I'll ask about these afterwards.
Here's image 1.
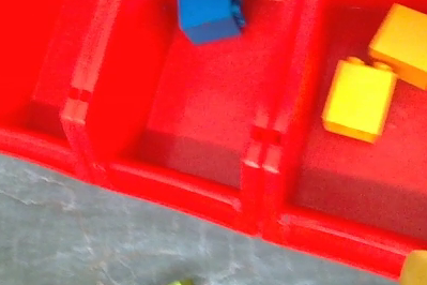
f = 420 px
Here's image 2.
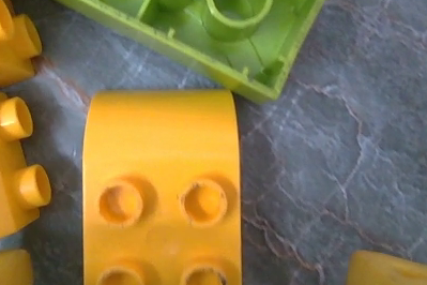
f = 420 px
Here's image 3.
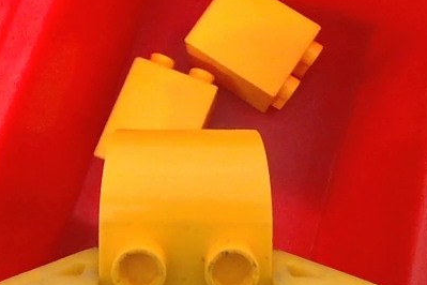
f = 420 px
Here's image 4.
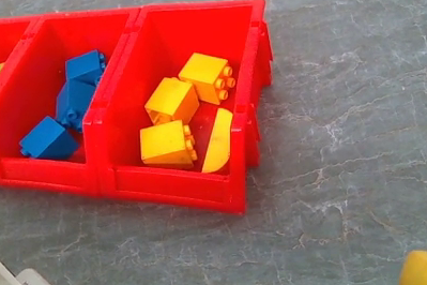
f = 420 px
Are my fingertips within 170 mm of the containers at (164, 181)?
no
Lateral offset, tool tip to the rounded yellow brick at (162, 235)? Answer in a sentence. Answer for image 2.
Compared with the fingertips, the rounded yellow brick at (162, 235) sits off to the side by 6 mm to the left.
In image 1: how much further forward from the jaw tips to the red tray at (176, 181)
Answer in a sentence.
The along-axis distance from the fingertips to the red tray at (176, 181) works out to 149 mm.
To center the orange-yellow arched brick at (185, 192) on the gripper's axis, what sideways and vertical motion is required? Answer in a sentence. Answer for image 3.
The planar move that aligns the end effector with the orange-yellow arched brick at (185, 192) is 1 mm to the left and 26 mm up.
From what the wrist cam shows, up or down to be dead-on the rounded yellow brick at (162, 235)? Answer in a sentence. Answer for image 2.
To be aimed dead at the rounded yellow brick at (162, 235), I should move in my camera view up.
